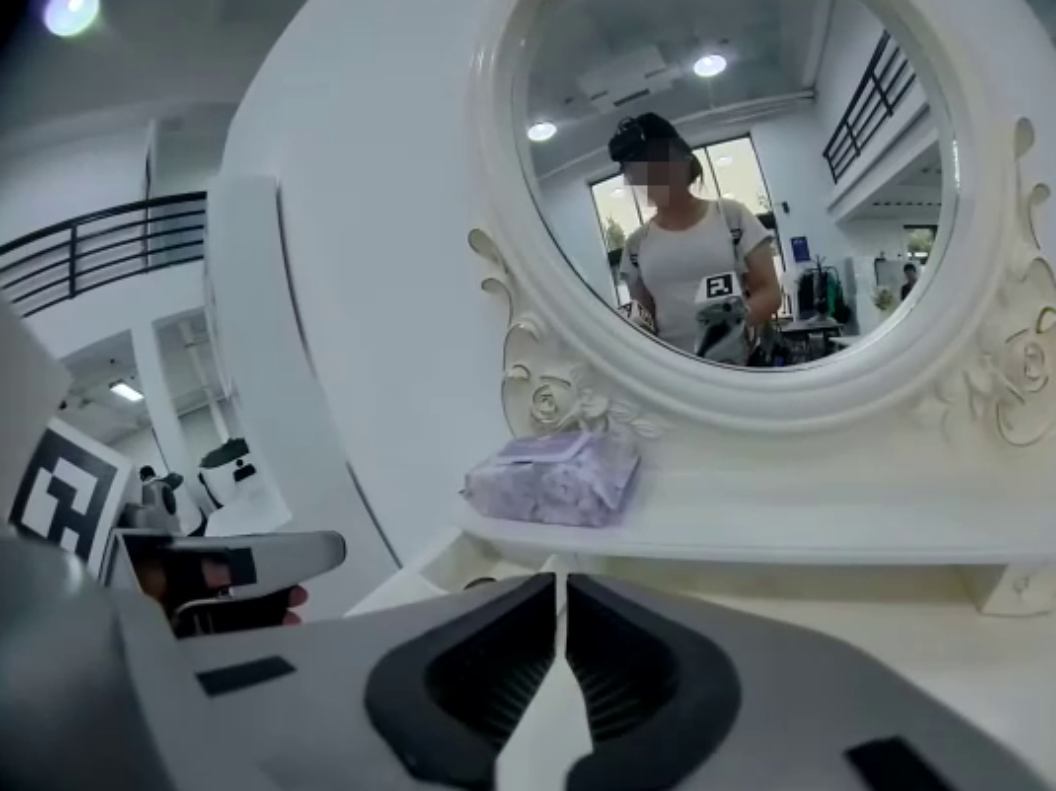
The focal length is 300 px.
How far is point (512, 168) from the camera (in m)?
0.27
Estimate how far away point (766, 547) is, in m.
0.18
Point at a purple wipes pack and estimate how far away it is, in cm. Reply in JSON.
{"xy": [553, 478], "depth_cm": 25.2}
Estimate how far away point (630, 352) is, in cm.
27.6
